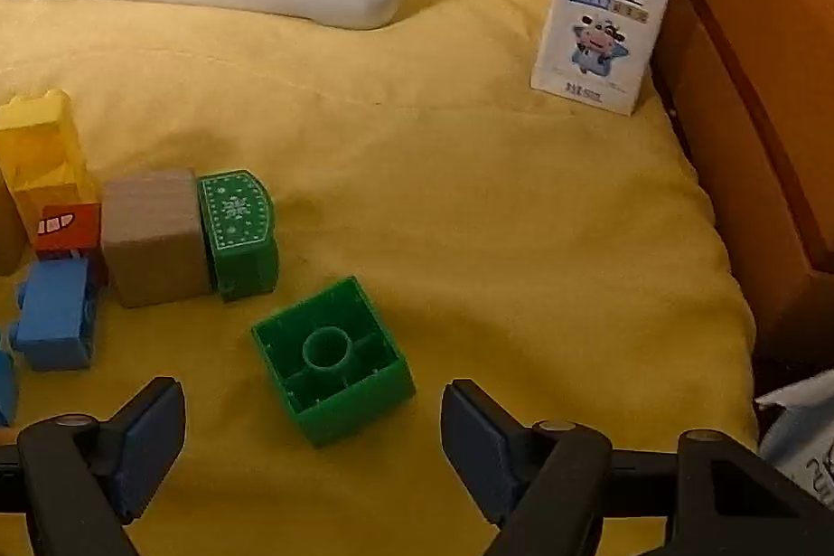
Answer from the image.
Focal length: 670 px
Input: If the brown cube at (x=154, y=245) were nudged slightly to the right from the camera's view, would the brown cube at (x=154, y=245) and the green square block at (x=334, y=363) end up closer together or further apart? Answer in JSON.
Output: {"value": "closer together"}
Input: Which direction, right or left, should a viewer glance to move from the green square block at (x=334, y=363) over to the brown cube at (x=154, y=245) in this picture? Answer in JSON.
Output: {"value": "left"}
